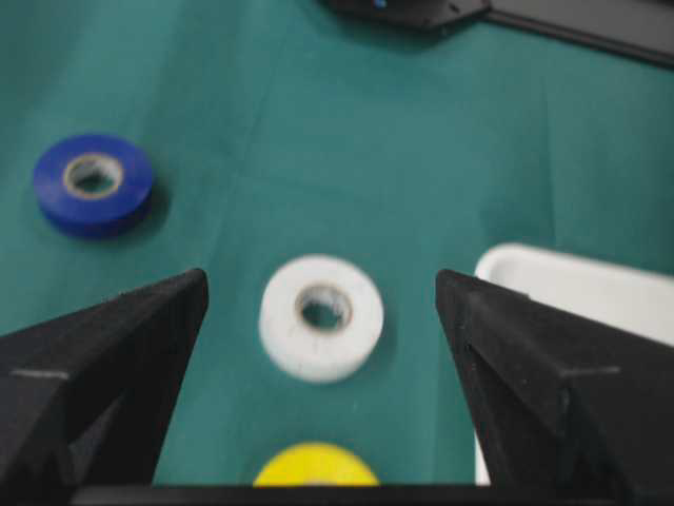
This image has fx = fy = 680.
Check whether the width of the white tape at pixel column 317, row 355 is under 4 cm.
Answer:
No
